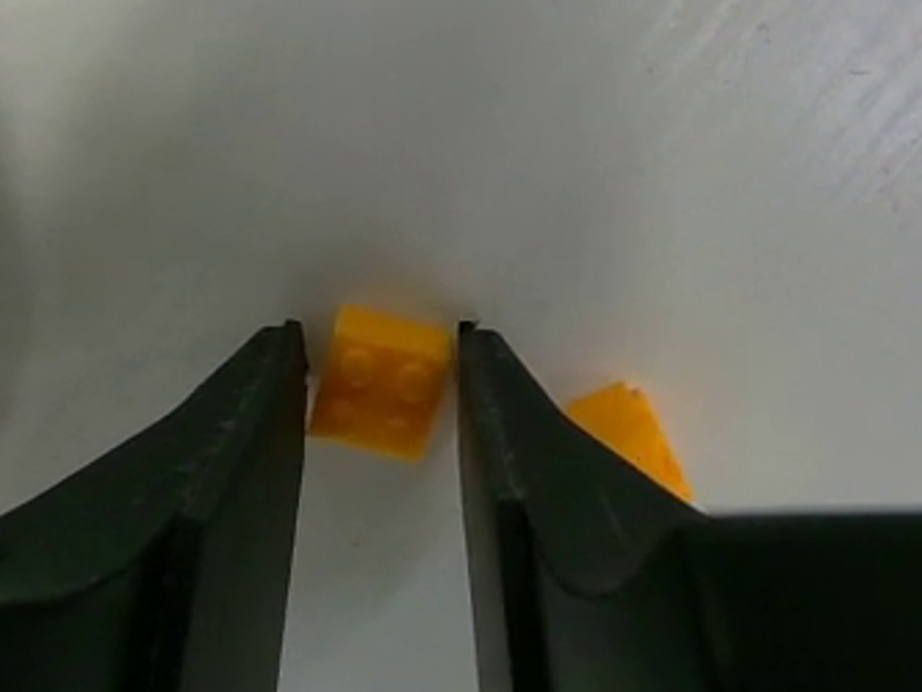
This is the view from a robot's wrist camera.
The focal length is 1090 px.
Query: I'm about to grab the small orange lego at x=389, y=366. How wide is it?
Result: 1.6 centimetres
